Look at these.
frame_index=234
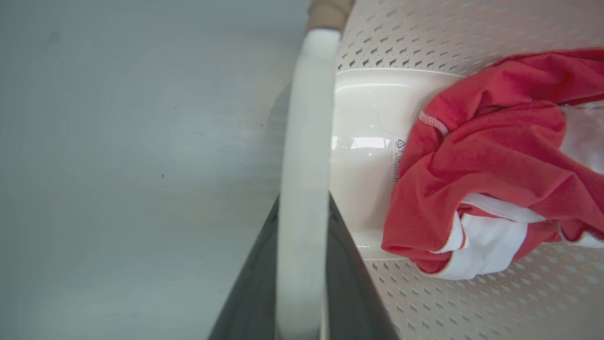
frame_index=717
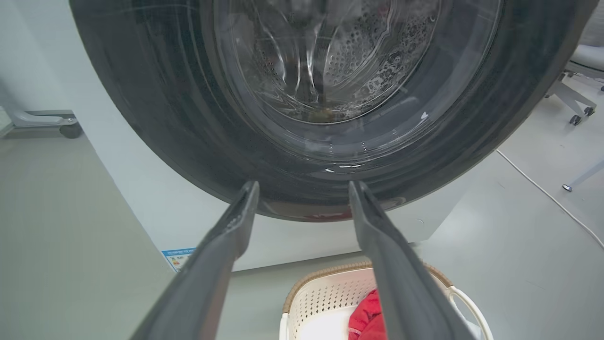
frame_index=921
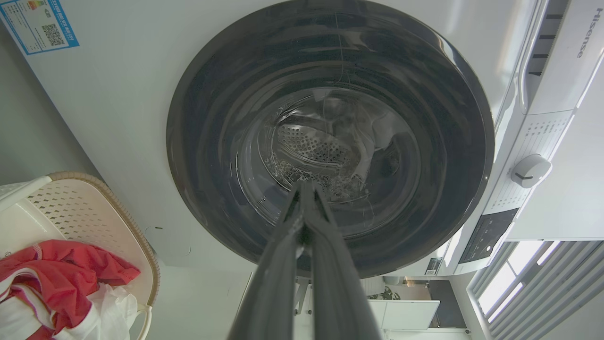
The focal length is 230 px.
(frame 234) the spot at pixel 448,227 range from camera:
14.3 centimeters
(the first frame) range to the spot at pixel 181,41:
17.1 centimeters
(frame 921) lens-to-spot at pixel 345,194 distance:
46.6 centimeters
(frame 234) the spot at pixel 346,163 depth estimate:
19.7 centimeters
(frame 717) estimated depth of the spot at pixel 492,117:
29.7 centimeters
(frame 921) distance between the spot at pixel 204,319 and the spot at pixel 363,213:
87.3 centimeters
